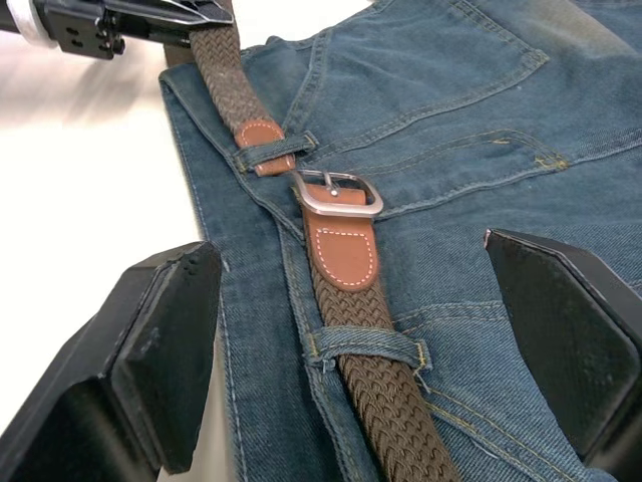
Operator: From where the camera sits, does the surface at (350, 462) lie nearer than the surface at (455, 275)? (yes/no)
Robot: yes
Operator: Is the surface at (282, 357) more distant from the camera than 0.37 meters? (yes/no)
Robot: no
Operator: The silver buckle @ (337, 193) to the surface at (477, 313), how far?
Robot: The direct distance between the silver buckle @ (337, 193) and the surface at (477, 313) works out to 0.084 meters.
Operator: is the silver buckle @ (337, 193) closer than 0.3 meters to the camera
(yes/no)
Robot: yes
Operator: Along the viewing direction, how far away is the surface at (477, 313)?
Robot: In this image, the depth of the surface at (477, 313) is roughly 0.162 meters.
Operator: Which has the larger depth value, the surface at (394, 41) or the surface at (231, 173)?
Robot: Of the surface at (394, 41) and the surface at (231, 173), the more distant from the viewpoint is the surface at (394, 41).
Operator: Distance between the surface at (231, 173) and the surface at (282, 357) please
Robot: As the crow flies, the surface at (231, 173) to the surface at (282, 357) is 0.123 meters.
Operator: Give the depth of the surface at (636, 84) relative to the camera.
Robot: Along the camera's viewing axis, the surface at (636, 84) is 0.251 meters out.
